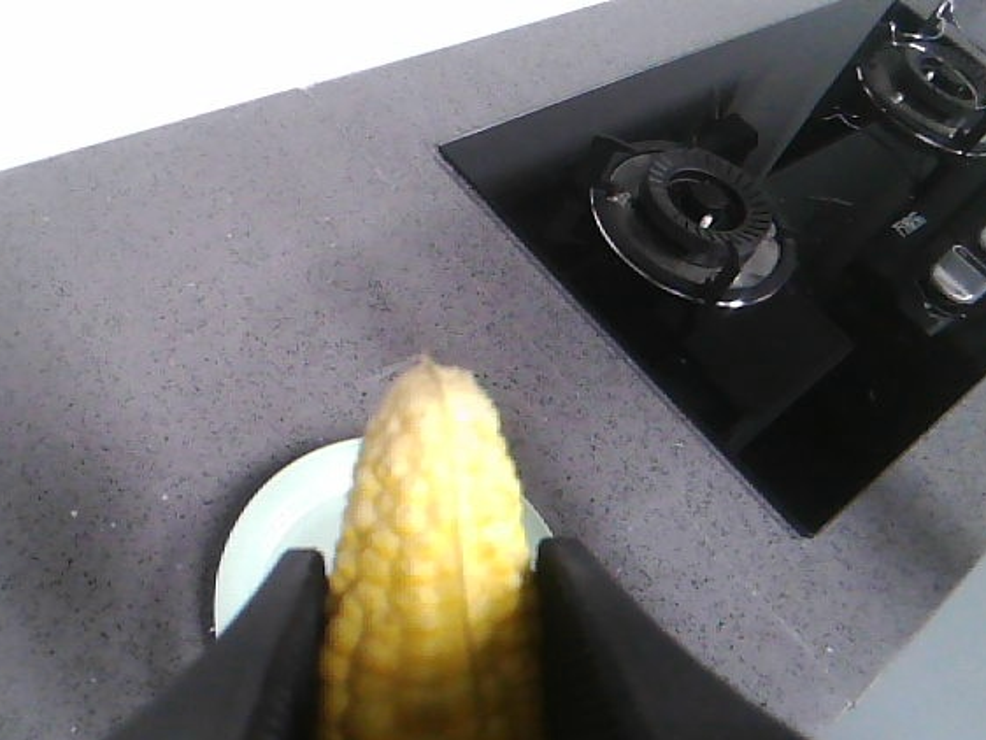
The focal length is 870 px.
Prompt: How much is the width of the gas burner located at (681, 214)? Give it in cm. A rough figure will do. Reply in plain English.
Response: Side to side, the width of the gas burner located at (681, 214) is about 17 cm.

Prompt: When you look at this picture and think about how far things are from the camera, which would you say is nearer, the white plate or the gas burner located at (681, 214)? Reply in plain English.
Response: Checking the white plate against the gas burner located at (681, 214), the one with less depth is the white plate.

